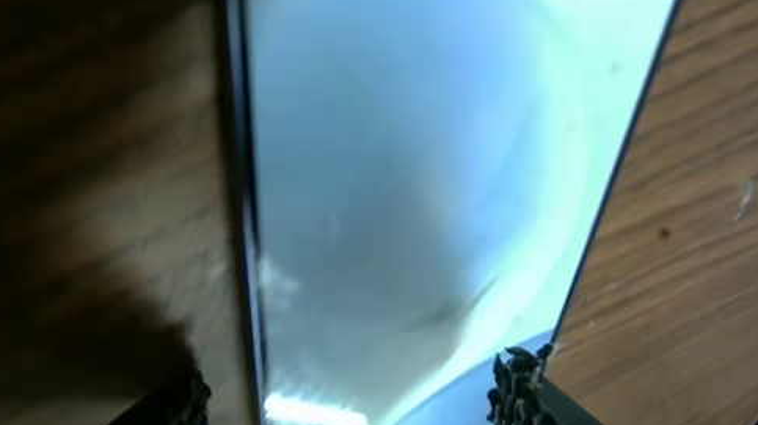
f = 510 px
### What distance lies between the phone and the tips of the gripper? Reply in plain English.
approx 0.063 metres

